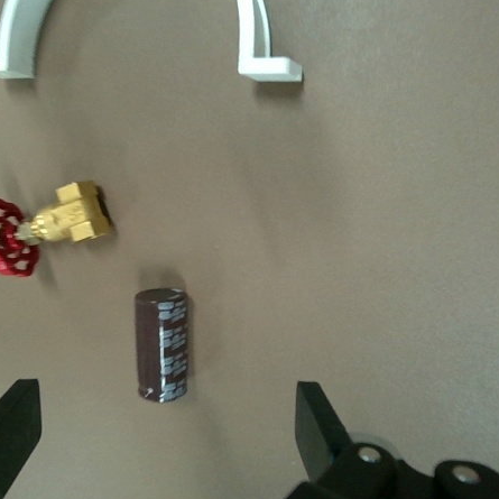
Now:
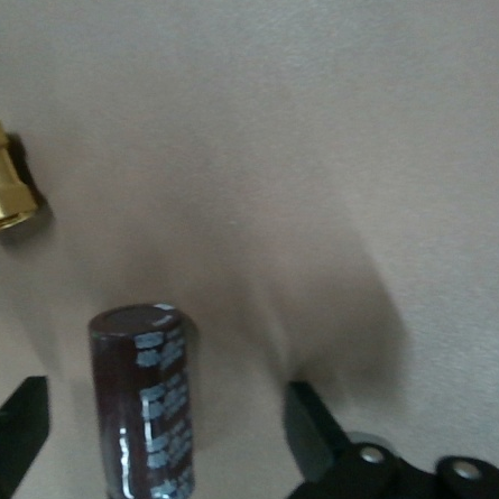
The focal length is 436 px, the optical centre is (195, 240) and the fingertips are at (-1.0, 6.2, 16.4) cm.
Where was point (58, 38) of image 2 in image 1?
[128, 136]
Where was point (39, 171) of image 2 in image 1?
[112, 208]
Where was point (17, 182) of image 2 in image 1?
[101, 215]
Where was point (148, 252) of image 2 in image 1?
[169, 258]
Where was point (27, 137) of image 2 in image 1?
[107, 189]
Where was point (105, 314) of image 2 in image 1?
[144, 291]
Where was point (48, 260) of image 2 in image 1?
[113, 259]
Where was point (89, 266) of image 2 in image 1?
[136, 264]
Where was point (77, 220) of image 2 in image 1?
[131, 237]
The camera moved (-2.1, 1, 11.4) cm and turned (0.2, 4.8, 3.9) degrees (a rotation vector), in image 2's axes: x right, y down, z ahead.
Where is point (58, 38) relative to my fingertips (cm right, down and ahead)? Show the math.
In image 1: (128, 136)
Lens distortion: small
With the camera's turn undone = (128, 136) rotated by (-0.2, -4.8, -3.9) degrees = (83, 142)
Disparity in y = 142 - 38 = 104 px
Pixels from centre = 142 - 240 = -98 px
Depth = (focal length * move down - pixels from centre * move ahead) / disparity = (436 * 1 - (-98) * 11.4) / 104 = (436 - (-1117.2)) / 104 = 1553.2 / 104 = 14.9 cm
Right of the camera = (x - centre x) * depth / focal length = (58 - 195) * 14.9 / 436 = -4.7 cm
Down from the camera = (y - centre y) * depth / focal length = (38 - 240) * 14.9 / 436 = -6.9 cm
From the fingertips = (right, down, depth) - fingertips = (-4.7, -6.9, 14.9) - (-1.0, 6.2, 16.4) = (-3.7, -13.1, -1.5) cm
If I closed now, would that point be between the fingertips? no
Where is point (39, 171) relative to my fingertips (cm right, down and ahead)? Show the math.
In image 1: (112, 208)
Lens distortion: small
With the camera's turn undone = (112, 208) rotated by (-0.2, -4.8, -3.9) degrees = (72, 216)
Disparity in y = 216 - 171 = 45 px
Pixels from centre = 216 - 240 = -24 px
Depth = (focal length * move down - pixels from centre * move ahead) / disparity = (436 * 1 - (-24) * 11.4) / 45 = (436 - (-273.6)) / 45 = 709.6 / 45 = 15.8 cm
Right of the camera = (x - centre x) * depth / focal length = (39 - 195) * 15.8 / 436 = -5.7 cm
Down from the camera = (y - centre y) * depth / focal length = (171 - 240) * 15.8 / 436 = -2.5 cm
From the fingertips = (right, down, depth) - fingertips = (-5.7, -2.5, 15.8) - (-1.0, 6.2, 16.4) = (-4.7, -8.7, -0.6) cm
If I closed now, would that point be between the fingertips? no
